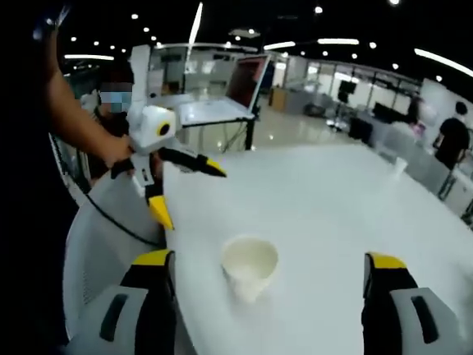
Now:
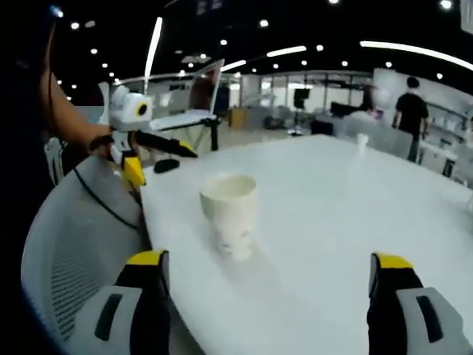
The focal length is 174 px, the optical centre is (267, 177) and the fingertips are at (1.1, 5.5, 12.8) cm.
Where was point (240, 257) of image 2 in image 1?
[251, 299]
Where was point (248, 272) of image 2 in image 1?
[258, 313]
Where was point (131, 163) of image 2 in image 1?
[156, 204]
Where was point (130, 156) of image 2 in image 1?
[154, 195]
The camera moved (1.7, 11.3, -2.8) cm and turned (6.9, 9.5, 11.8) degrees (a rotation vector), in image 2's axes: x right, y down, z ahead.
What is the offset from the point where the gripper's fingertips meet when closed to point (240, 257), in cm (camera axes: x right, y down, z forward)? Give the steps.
Match in image 1: (251, 299)
Lens distortion: too large to triangulate
Depth ≈ 23.4 cm
Right of the camera ≈ -4.0 cm
Down from the camera ≈ 11.8 cm
Offset = (right, down, depth) - fingertips = (-4.0, 11.8, 23.4) - (1.1, 5.5, 12.8) = (-5.1, 6.3, 10.6) cm
Between the fingers? no
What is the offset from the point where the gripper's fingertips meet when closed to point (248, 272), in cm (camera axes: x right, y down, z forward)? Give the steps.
Match in image 1: (258, 313)
Lens distortion: too large to triangulate
Depth ≈ 21.4 cm
Right of the camera ≈ -2.7 cm
Down from the camera ≈ 13.2 cm
Offset = (right, down, depth) - fingertips = (-2.7, 13.2, 21.4) - (1.1, 5.5, 12.8) = (-3.8, 7.7, 8.6) cm
Between the fingers? no
